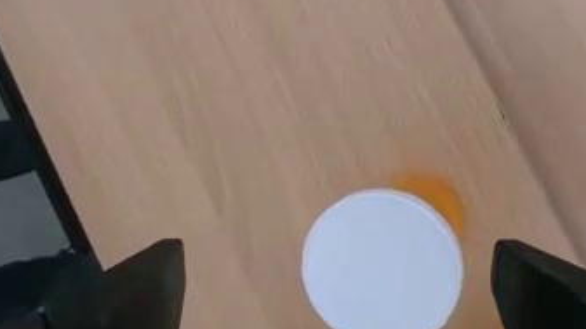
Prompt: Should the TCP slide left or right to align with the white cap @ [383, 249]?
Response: Right.

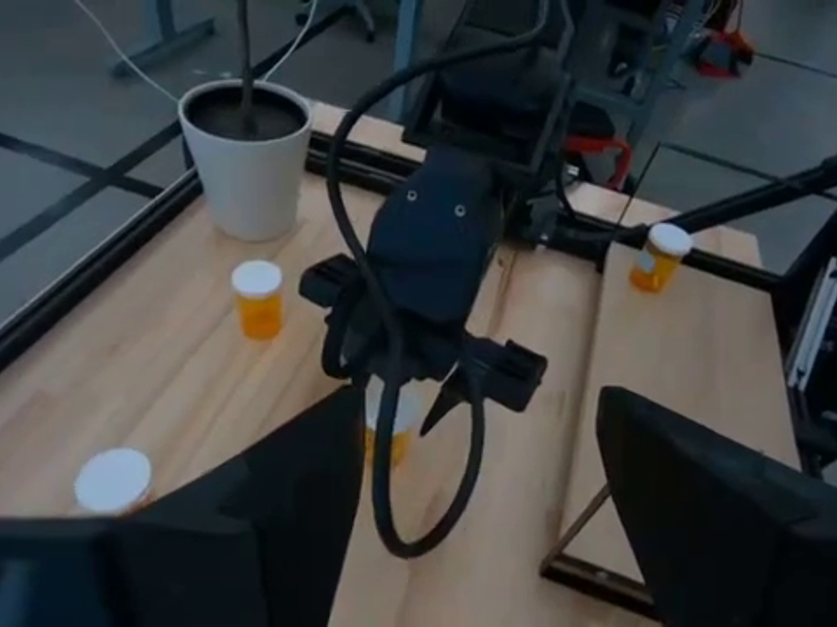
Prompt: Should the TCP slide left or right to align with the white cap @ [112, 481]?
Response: Left.

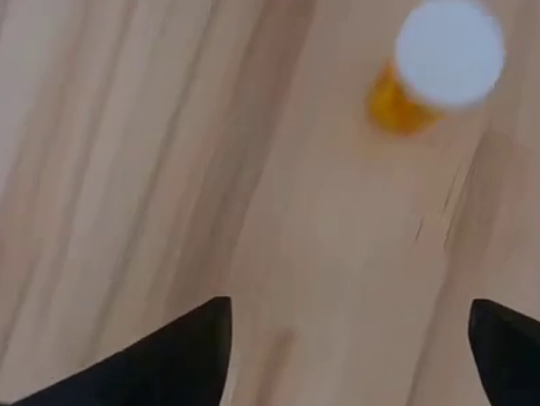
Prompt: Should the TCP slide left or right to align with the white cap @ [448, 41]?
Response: Right.

